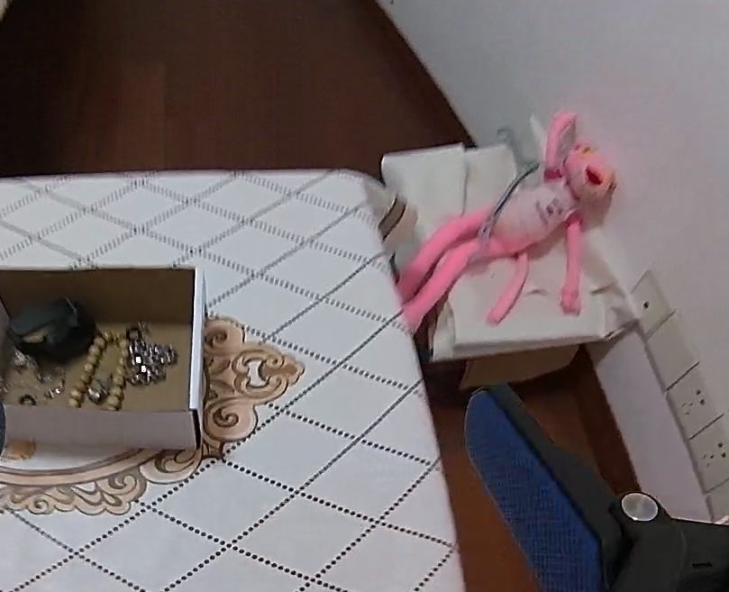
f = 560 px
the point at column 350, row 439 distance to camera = 42 centimeters
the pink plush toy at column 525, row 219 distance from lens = 89 centimeters
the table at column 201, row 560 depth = 34 centimeters
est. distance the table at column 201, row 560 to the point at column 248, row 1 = 192 centimeters
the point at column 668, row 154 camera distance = 71 centimeters
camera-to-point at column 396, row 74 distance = 159 centimeters
